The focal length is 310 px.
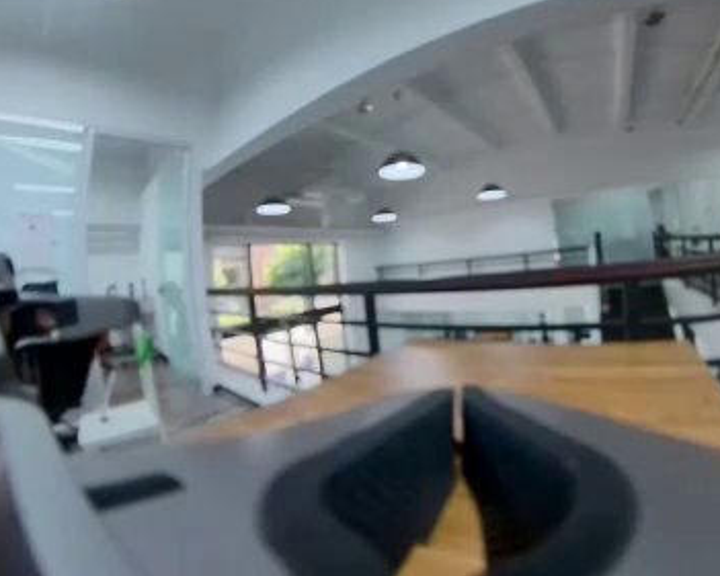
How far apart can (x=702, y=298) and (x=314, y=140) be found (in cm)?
698.9

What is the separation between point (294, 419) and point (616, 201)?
6.964 metres

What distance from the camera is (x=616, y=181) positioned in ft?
14.507

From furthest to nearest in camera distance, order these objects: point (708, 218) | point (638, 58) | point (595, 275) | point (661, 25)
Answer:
point (708, 218) > point (638, 58) > point (661, 25) > point (595, 275)

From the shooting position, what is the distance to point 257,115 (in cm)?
230.2

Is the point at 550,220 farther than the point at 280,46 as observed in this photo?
Yes

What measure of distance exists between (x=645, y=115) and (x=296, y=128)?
20.483ft

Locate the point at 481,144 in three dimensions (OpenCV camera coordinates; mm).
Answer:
(2488, -3095, 5774)

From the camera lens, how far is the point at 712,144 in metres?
2.890

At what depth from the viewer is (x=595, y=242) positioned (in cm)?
486.0

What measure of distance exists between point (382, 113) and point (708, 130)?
6453 millimetres

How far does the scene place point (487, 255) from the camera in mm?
6492

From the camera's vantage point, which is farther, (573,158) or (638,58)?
(573,158)

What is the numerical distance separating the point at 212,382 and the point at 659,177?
25.311ft

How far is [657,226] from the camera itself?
164.26 inches

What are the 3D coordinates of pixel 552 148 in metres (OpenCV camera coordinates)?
(3.963, -2.943, 5.174)

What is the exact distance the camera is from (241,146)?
8.100ft

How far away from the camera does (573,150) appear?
4.899 metres

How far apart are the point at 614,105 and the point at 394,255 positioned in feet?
20.219

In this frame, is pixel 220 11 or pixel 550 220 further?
pixel 550 220

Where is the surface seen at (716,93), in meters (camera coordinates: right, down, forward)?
(5.614, -3.106, 2.141)

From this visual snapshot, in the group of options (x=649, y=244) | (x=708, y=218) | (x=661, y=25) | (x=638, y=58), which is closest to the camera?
(x=661, y=25)

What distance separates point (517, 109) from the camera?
14.316 feet
